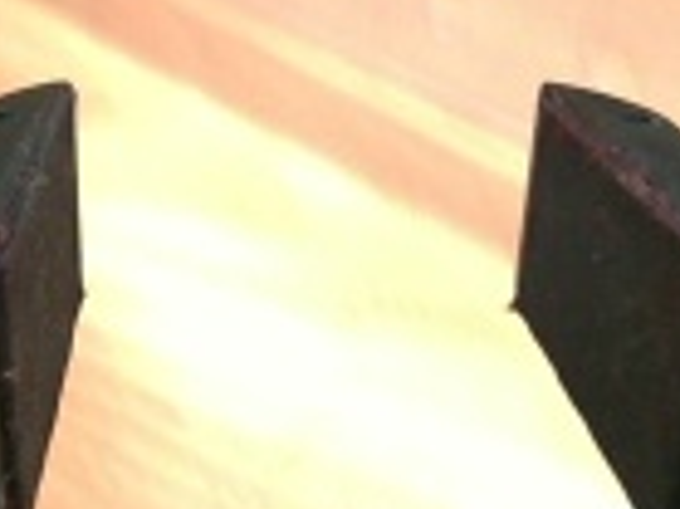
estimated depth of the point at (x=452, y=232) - 9.0 inches
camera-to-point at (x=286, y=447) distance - 7.8 inches
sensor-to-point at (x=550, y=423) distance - 8.1 inches
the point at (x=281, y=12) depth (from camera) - 10.1 inches
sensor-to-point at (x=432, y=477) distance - 7.8 inches
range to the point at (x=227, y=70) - 9.7 inches
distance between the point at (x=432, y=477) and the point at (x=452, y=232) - 2.1 inches
